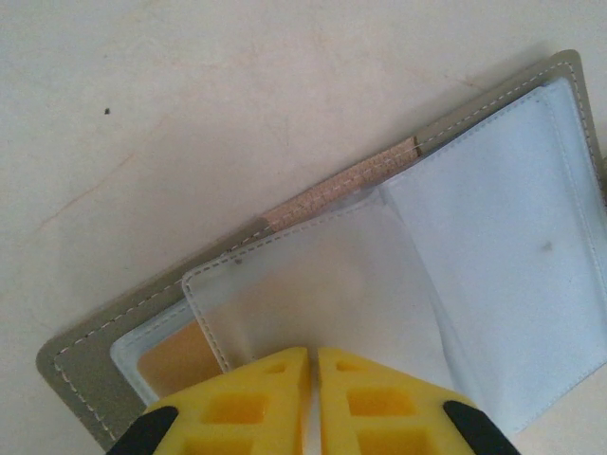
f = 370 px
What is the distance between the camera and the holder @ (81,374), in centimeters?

Approximately 8.6cm.

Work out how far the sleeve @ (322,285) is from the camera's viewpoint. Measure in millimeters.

Approximately 95mm.

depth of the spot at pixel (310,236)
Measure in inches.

Approximately 3.8in.

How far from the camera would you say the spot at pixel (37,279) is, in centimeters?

Approximately 8.1cm.

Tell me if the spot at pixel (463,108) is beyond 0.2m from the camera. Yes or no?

No.

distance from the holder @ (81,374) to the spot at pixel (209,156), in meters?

Approximately 0.059m.

